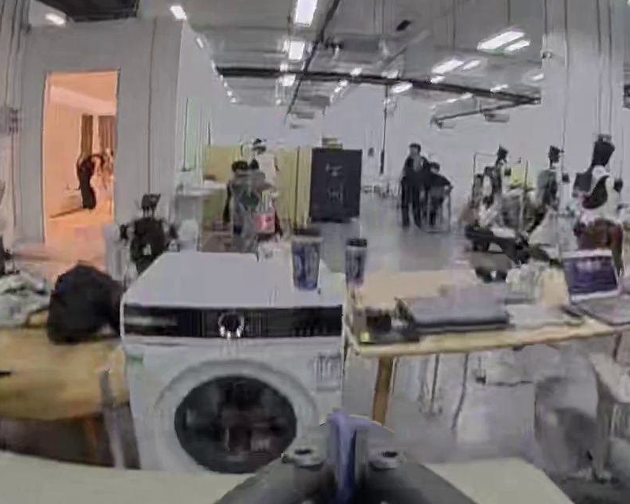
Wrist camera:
Prompt: Roughly how far is the spot at x=429, y=105 from the spot at x=276, y=102 in the actual scene in metres? Number only.
Response: 2.82

Prompt: What's farther from the viewpoint: the spot at x=554, y=426 or the spot at x=429, y=105?
Response: spot at x=429, y=105

Prompt: How far is the spot at x=417, y=396 from me, looking through this camera in metres? Number only.
Response: 2.35

Prompt: depth from camera for the spot at x=422, y=444
(Unit: metres) Number only.
Response: 1.94

